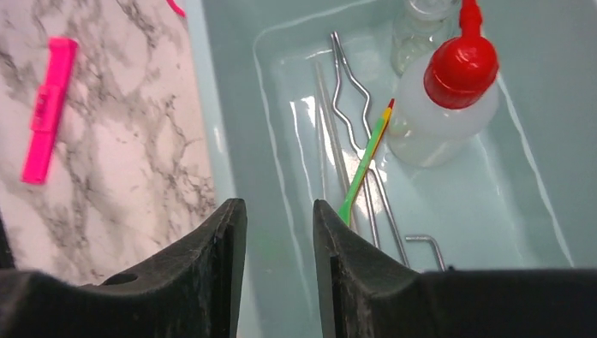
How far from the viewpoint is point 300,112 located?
341 millimetres

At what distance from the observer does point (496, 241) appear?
0.294m

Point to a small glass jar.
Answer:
(423, 12)

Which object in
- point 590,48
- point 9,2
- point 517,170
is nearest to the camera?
point 590,48

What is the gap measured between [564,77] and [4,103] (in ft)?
1.701

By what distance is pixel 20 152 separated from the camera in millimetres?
388

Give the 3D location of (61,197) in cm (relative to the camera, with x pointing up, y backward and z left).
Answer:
(-2.9, -37.0, 24.1)

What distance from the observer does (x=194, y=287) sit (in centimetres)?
7.4

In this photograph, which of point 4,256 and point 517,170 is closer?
point 517,170

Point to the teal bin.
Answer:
(218, 80)

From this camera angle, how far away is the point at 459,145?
0.246 metres

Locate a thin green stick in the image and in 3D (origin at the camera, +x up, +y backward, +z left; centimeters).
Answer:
[363,170], at (-0.1, -30.9, -5.4)

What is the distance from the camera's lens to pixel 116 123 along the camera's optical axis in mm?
374

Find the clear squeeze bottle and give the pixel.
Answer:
(440, 115)

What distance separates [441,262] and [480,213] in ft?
0.166

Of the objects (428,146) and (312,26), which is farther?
(312,26)

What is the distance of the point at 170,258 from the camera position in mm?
86

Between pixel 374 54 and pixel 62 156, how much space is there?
331mm

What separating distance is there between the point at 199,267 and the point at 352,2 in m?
0.285

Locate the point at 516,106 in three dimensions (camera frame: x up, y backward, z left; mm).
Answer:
(45, -268, -158)

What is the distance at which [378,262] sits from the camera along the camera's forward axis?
8.3 cm
